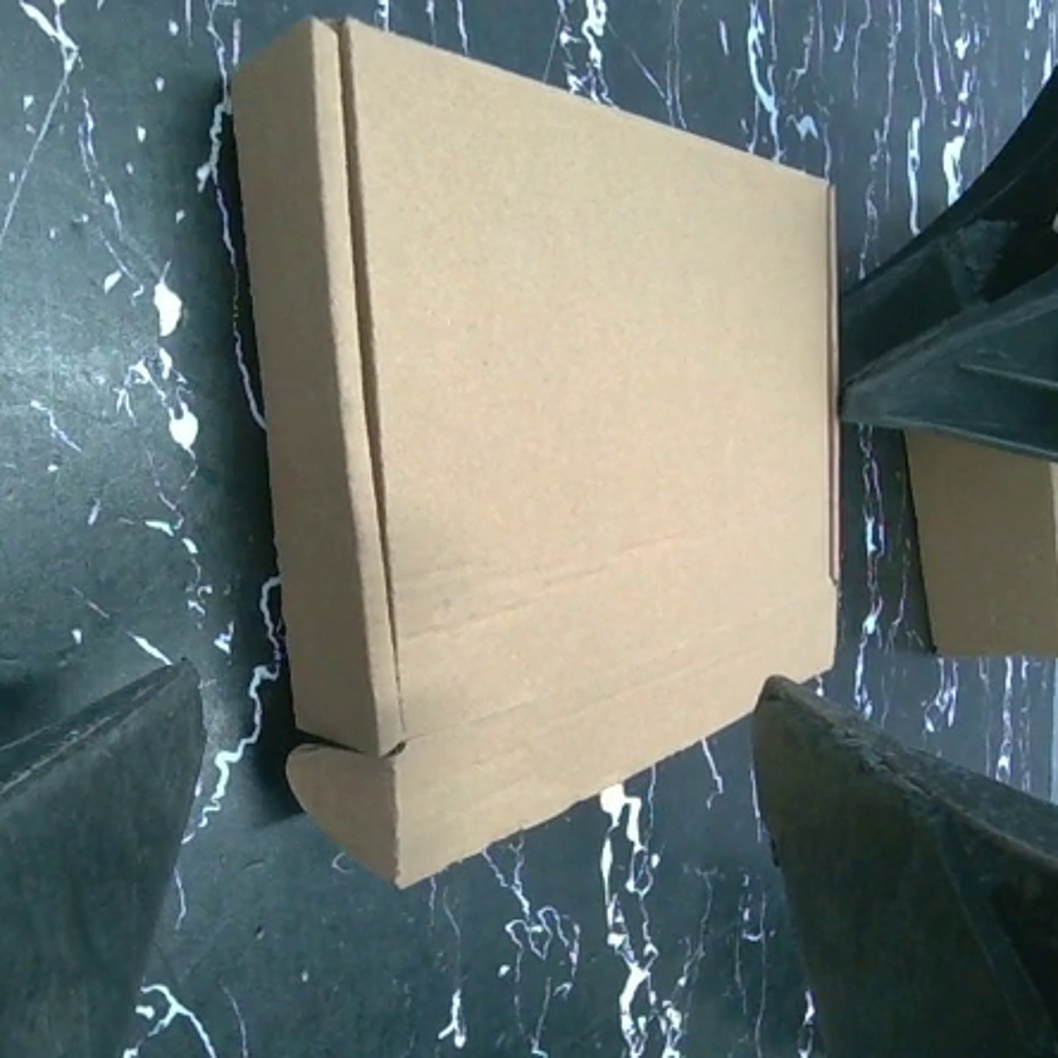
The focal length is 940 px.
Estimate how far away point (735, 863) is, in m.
0.341
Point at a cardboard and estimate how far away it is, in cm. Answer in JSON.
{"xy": [544, 308], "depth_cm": 19.7}
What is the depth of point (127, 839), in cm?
12.0
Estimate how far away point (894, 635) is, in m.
0.438
